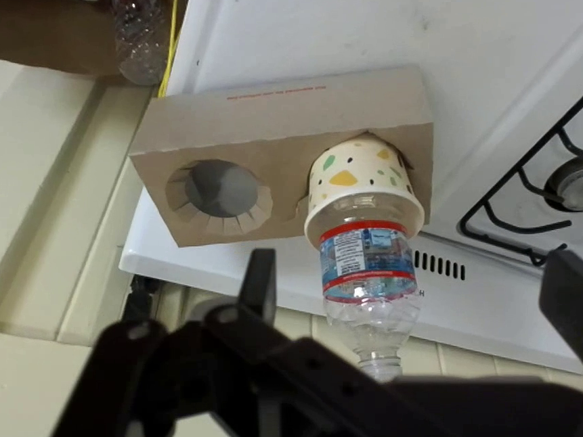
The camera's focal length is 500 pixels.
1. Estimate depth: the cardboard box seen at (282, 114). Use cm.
36.2 cm
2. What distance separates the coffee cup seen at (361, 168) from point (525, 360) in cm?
43.7 cm
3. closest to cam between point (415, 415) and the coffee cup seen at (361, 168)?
point (415, 415)
